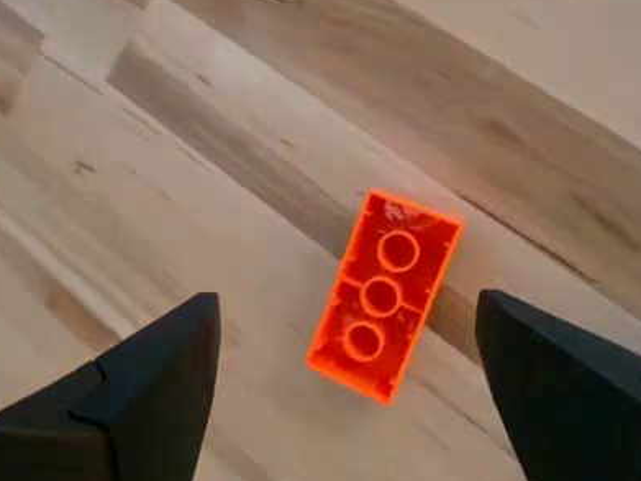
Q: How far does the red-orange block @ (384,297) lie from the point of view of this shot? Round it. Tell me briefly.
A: Close to 18 centimeters.
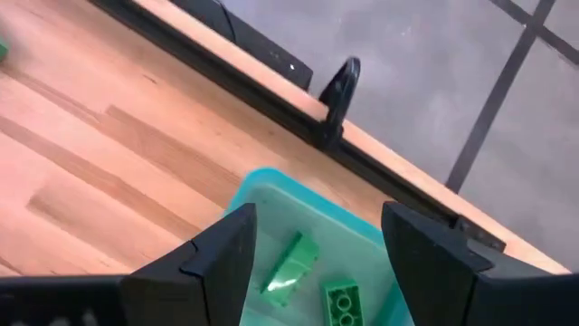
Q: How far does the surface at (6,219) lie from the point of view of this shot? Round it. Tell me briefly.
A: Close to 25 centimeters.
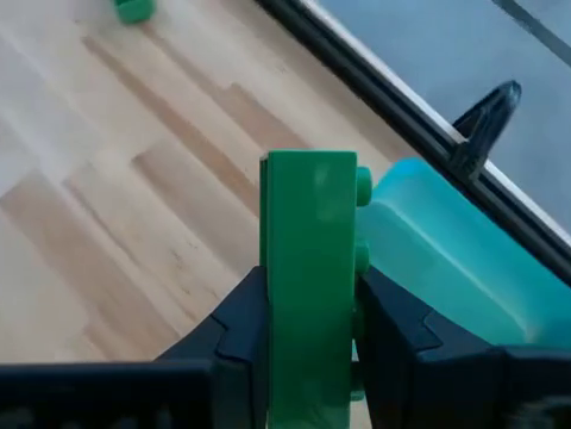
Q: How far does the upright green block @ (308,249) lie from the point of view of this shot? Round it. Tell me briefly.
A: Close to 9 centimeters.
